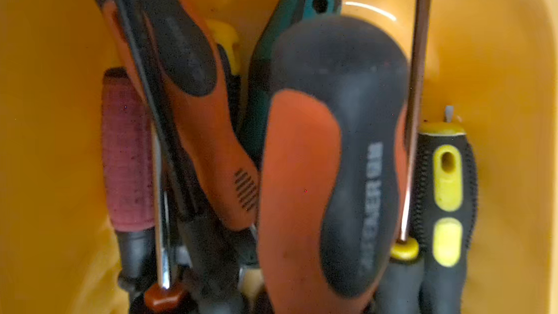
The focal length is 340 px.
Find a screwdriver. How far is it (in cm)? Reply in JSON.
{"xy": [333, 170], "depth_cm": 5.9}
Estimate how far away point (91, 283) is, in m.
0.118
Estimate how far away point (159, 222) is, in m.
0.121
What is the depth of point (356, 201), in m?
0.060
